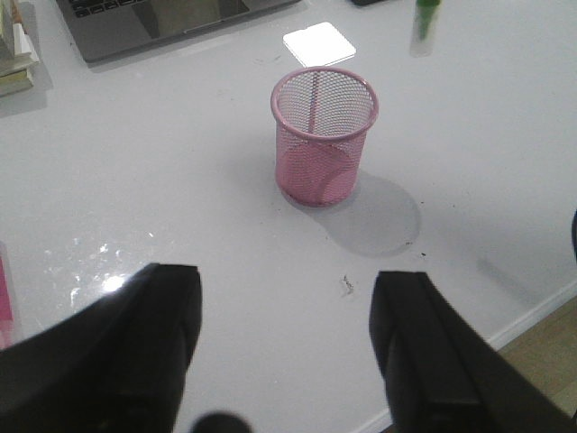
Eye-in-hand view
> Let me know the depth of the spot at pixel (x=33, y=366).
0.070 m
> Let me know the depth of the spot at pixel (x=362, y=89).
0.377 m
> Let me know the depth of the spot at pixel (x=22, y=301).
0.362 m
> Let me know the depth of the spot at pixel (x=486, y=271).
0.385 m
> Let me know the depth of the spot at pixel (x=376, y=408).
0.320 m
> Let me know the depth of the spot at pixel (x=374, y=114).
0.352 m
